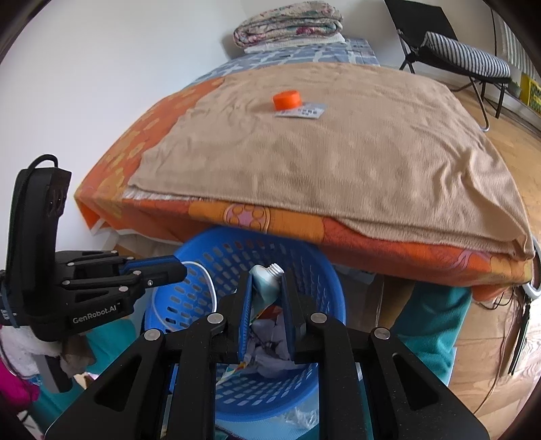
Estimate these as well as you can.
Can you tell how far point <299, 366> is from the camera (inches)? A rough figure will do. ~12 inches
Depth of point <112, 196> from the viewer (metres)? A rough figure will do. ~0.36 metres
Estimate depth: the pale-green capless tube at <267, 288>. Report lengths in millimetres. ~113 millimetres
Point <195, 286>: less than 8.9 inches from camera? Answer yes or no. no
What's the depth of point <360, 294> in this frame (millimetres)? ~410 millimetres
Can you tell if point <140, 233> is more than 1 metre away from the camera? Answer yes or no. no
